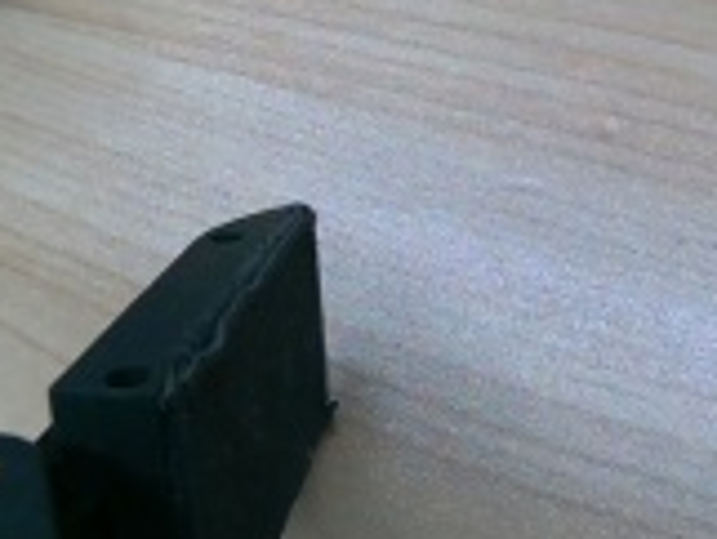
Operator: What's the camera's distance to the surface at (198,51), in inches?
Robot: About 5.3 inches.
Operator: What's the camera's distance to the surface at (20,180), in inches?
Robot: About 5.1 inches.
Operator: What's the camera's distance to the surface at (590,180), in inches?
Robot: About 4.5 inches.
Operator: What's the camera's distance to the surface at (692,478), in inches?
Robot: About 3.8 inches.
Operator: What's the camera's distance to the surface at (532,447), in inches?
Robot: About 4.0 inches.
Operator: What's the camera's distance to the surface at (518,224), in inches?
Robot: About 4.5 inches.
